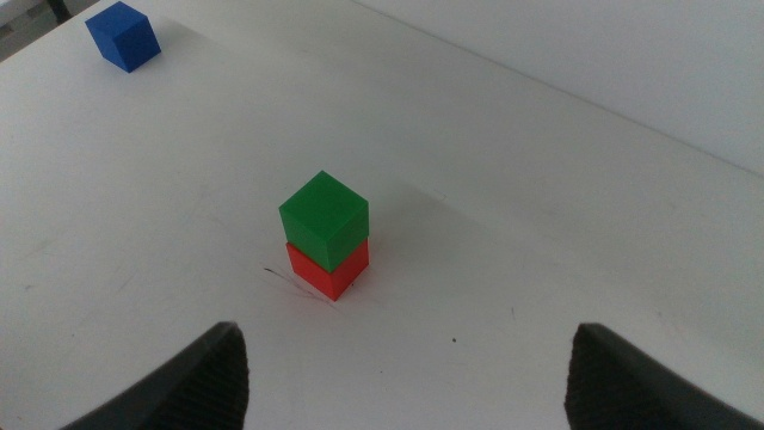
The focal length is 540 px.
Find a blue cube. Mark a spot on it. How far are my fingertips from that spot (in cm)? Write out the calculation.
Where the fingertips would meet: at (412, 357), depth: about 11.9 cm
Blue cube: at (123, 35), depth: about 59.3 cm
Ahead = object depth - fingertip depth = 59.3 - 11.9 = 47.4 cm
Right of the fingertips: about -28.9 cm
Down from the fingertips: about -22.7 cm
Total distance = sqrt(ahead^2 + right^2 + down^2) = sqrt(47.4^2 + (-28.9)^2 + (-22.7)^2) = 60.0 cm
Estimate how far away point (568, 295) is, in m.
0.496
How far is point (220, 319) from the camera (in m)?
0.479
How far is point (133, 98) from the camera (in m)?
0.614
